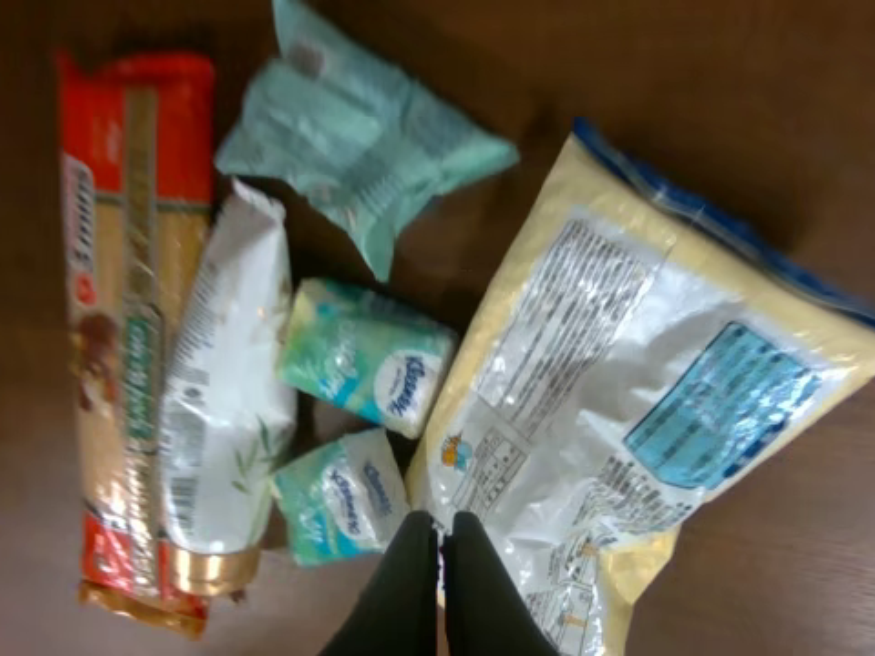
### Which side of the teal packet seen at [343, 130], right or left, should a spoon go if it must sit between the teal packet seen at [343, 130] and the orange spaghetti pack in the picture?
Left.

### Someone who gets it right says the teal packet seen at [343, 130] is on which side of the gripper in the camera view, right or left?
Left.

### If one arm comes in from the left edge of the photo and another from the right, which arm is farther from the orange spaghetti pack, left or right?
Right.

